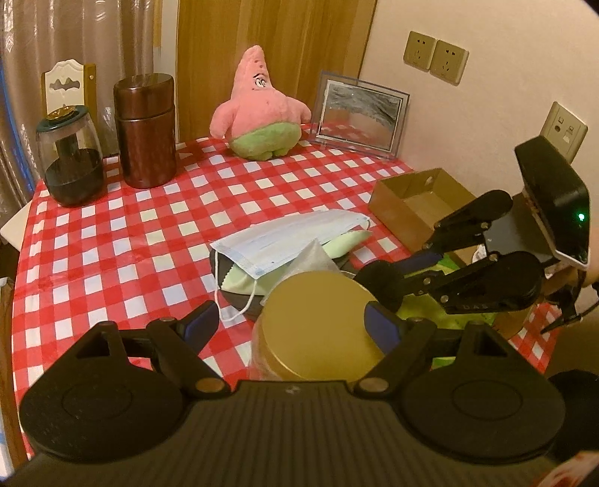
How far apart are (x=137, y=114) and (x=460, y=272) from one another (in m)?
0.471

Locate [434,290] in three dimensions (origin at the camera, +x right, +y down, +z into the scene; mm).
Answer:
(117, 43, 206)

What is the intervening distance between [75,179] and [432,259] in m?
0.522

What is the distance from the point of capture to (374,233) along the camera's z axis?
44.8 cm

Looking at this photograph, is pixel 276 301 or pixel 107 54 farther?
pixel 107 54

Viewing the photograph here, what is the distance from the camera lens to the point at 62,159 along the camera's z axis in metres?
0.339

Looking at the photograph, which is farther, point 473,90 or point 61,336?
point 473,90

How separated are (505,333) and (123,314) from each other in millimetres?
496

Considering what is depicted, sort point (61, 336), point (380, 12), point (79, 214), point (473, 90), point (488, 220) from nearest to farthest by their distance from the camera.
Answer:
point (488, 220) < point (61, 336) < point (79, 214) < point (473, 90) < point (380, 12)

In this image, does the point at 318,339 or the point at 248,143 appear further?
the point at 248,143

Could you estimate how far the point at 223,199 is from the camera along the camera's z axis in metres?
0.458

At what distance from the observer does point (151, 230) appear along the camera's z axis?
0.385 meters

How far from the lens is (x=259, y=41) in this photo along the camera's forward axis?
19.62 inches

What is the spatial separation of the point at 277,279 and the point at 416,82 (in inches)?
23.00

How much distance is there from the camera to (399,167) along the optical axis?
0.630 metres

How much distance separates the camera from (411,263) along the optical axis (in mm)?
239

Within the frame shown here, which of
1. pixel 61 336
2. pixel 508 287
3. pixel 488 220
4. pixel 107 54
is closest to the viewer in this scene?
pixel 508 287

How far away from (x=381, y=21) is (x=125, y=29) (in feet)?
3.501

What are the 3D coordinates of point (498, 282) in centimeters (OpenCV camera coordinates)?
(15.5, 3.3, 16.6)

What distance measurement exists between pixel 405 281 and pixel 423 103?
0.523m

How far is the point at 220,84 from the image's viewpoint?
532 mm

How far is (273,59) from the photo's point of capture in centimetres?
54.6

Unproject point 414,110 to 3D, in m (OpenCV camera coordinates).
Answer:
(0.298, -0.308, 0.583)
